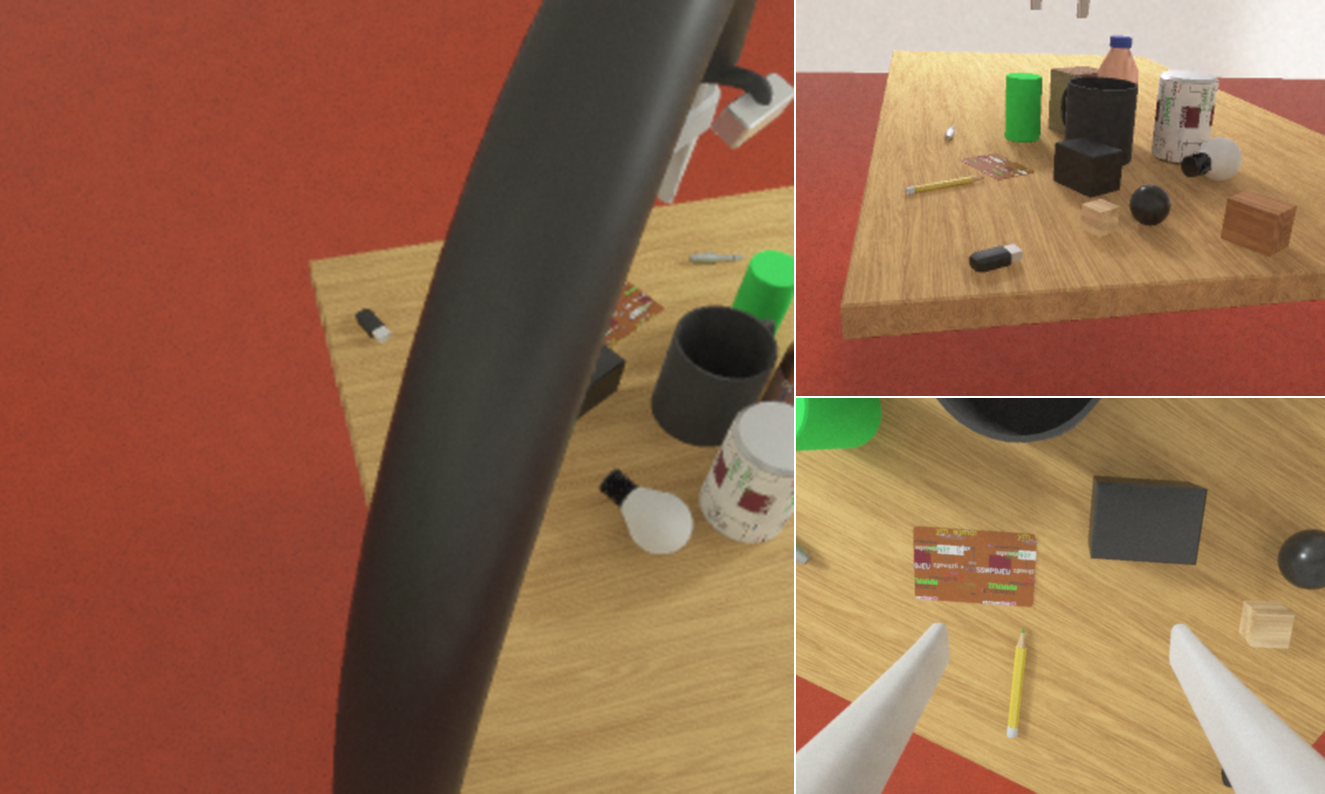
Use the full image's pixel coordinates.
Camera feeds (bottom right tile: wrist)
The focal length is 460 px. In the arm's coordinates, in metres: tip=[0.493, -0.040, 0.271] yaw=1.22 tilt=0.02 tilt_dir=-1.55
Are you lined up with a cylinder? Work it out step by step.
Cylinder: pixel (817, 404)
Spot straight below the gripper: (1065, 527)
Error right in the image ~ -0.119 m
Error up in the image ~ 0.075 m
Image right, in the arm's axes = (cos(yaw), sin(yaw)) = (cos(1.22), sin(1.22)) = (0.344, 0.939)
Image up, in the arm's axes = (-sin(yaw), cos(yaw)) = (-0.939, 0.344)
Move = error right * image right + error up * image up = -0.119 * (0.344, 0.939) + 0.075 * (-0.939, 0.344) = (-0.111, -0.086) m
New position = tip + move = (0.493, -0.040) + (-0.111, -0.086) = (0.382, -0.126) m
Length of the move = sqrt((-0.111)**2 + (-0.086)**2) = 0.140 m
Lined up (within 0.02 m)? 0.140 >= 0.02, so no
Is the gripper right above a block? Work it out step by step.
Block: pixel (1146, 520)
Spot straight below the gripper: (1065, 527)
Error right in the image ~ 0.047 m
Error up in the image ~ 0.013 m
Image right, in the arm's axes = (cos(yaw), sin(yaw)) = (cos(1.22), sin(1.22)) = (0.344, 0.939)
Image up, in the arm's axes = (-sin(yaw), cos(yaw)) = (-0.939, 0.344)
Move = error right * image right + error up * image up = 0.047 * (0.344, 0.939) + 0.013 * (-0.939, 0.344) = (0.004, 0.049) m
New position = tip + move = (0.493, -0.040) + (0.004, 0.049) = (0.497, 0.009) m
Length of the move = sqrt(0.004**2 + 0.049**2) = 0.049 m
Lined up (within 0.02 m)? 0.049 >= 0.02, so no
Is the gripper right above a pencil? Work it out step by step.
Pencil: pixel (1017, 686)
Spot straight below the gripper: (1065, 527)
Error right in the image ~ -0.035 m
Error up in the image ~ -0.120 m
Image right, in the arm's axes = (cos(yaw), sin(yaw)) = (cos(1.22), sin(1.22)) = (0.344, 0.939)
Image up, in the arm's axes = (-sin(yaw), cos(yaw)) = (-0.939, 0.344)
Move = error right * image right + error up * image up = -0.035 * (0.344, 0.939) + (-0.120) * (-0.939, 0.344) = (0.101, -0.074) m
New position = tip + move = (0.493, -0.040) + (0.101, -0.074) = (0.594, -0.114) m
Length of the move = sqrt(0.101**2 + (-0.074)**2) = 0.125 m
Lined up (within 0.02 m)? 0.125 >= 0.02, so no
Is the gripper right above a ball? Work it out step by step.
Ball: pixel (1312, 559)
Spot straight below the gripper: (1065, 527)
Error right in the image ~ 0.151 m
Error up in the image ~ -0.012 m
Image right, in the arm's axes = (cos(yaw), sin(yaw)) = (cos(1.22), sin(1.22)) = (0.344, 0.939)
Image up, in the arm's axes = (-sin(yaw), cos(yaw)) = (-0.939, 0.344)
Move = error right * image right + error up * image up = 0.151 * (0.344, 0.939) + (-0.012) * (-0.939, 0.344) = (0.063, 0.138) m
New position = tip + move = (0.493, -0.040) + (0.063, 0.138) = (0.556, 0.098) m
Length of the move = sqrt(0.063**2 + 0.138**2) = 0.152 m
Lined up (within 0.02 m)? 0.152 >= 0.02, so no
